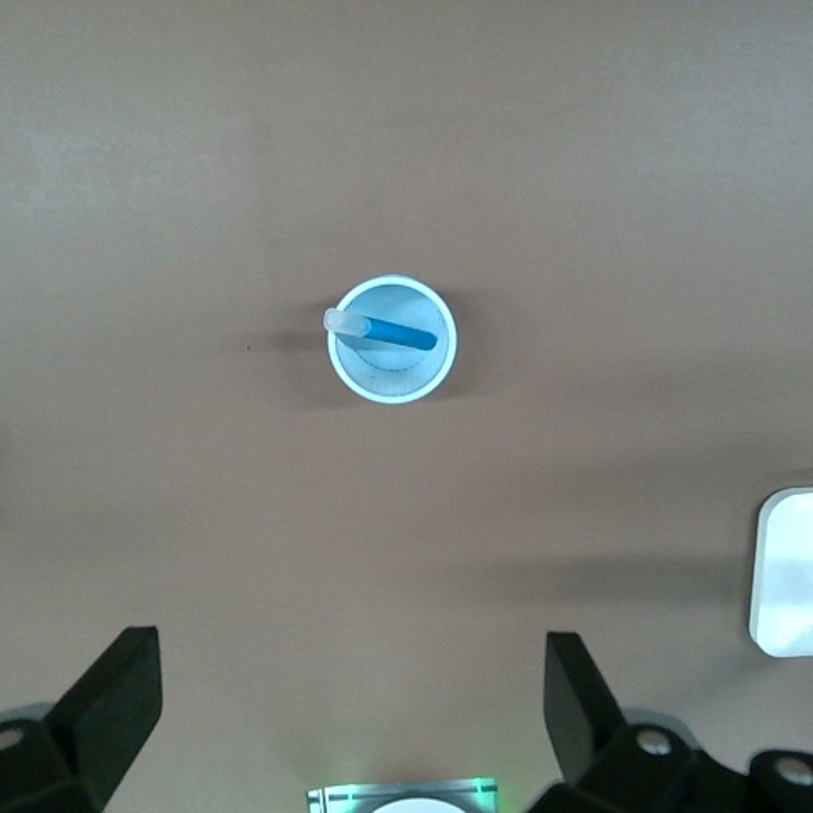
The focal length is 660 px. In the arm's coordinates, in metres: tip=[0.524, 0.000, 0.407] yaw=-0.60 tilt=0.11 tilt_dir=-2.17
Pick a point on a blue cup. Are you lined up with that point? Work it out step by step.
Blue cup: pixel (392, 376)
Going straight down, the gripper lands at: (382, 393)
Gap right in the image ≈ 0.007 m
Gap up in the image ≈ 0.002 m
Image right, in the arm's axes = (cos(yaw), sin(yaw)) = (cos(-0.60), sin(-0.60)) = (0.825, -0.565)
Image up, in the arm's axes = (-sin(yaw), cos(yaw)) = (0.565, 0.825)
Move = gap right * image right + gap up * image up = 0.007 * (0.825, -0.565) + 0.002 * (0.565, 0.825) = (0.007, -0.002) m
Target = tip + move = (0.524, 0.000) + (0.007, -0.002) = (0.531, -0.002) m
Length of the move = sqrt(0.007^2 + (-0.002)^2) = 0.007 m
Lined up (within 0.02 m)? 0.007 < 0.02, so yes
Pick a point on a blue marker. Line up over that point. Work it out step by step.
Blue marker: pixel (400, 331)
Going straight down, the gripper lands at: (382, 393)
Gap right in the image ≈ 0.014 m
Gap up in the image ≈ 0.041 m
Image right, in the arm's axes = (cos(yaw), sin(yaw)) = (cos(-0.60), sin(-0.60)) = (0.825, -0.565)
Image up, in the arm's axes = (-sin(yaw), cos(yaw)) = (0.565, 0.825)
Move = gap right * image right + gap up * image up = 0.014 * (0.825, -0.565) + 0.041 * (0.565, 0.825) = (0.035, 0.026) m
Target = tip + move = (0.524, 0.000) + (0.035, 0.026) = (0.559, 0.026) m
Length of the move = sqrt(0.035^2 + 0.026^2) = 0.044 m
Lined up already (within 0.02 m)? 0.044 >= 0.02, so no
